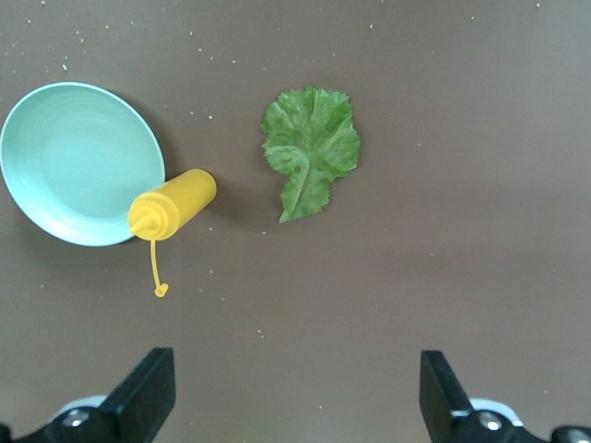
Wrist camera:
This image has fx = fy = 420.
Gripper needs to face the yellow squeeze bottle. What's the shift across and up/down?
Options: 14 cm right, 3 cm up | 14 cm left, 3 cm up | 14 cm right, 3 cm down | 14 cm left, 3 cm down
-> 14 cm left, 3 cm up
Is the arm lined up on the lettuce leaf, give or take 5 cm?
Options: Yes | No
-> No
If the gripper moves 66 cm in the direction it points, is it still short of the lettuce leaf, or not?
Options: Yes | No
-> No
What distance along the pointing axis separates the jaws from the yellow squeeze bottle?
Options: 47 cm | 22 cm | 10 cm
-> 22 cm
